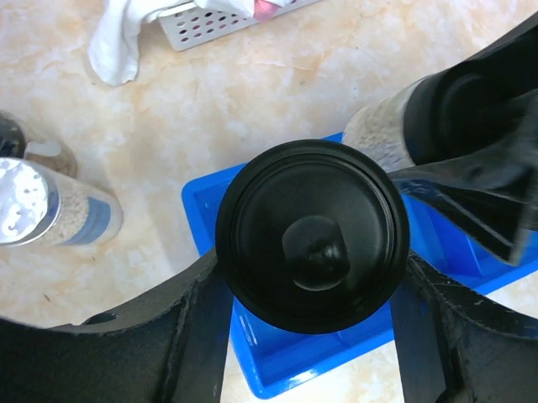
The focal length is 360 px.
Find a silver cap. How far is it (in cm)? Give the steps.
Location: (3, 197)
Edge pixels: (4, 158), (4, 244)
Span in the image = 244 - 158 = 86 px
Real span: about 5.6 cm
Distance = focal length * real span / span in the image = 360 * 5.6 / 86 = 23.4 cm
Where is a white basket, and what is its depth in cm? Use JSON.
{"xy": [194, 24], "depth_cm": 37.6}
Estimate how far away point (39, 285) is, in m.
0.36
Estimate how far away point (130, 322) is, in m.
0.07
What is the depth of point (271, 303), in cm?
11.3
